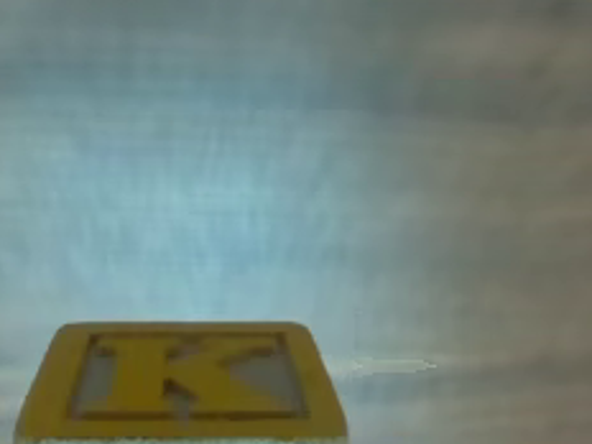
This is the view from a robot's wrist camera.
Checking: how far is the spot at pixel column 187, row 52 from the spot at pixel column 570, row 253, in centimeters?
approx 11.2 cm
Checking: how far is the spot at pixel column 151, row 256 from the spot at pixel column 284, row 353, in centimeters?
approx 12.7 cm
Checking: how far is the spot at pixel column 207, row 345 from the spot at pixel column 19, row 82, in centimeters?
approx 11.3 cm
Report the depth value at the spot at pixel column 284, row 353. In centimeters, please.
Its depth is about 8.7 cm.
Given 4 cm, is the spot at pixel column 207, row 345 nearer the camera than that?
no
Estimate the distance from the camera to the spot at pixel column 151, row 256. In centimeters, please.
Close to 20.9 cm.
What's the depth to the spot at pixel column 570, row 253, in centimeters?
22.2 cm.
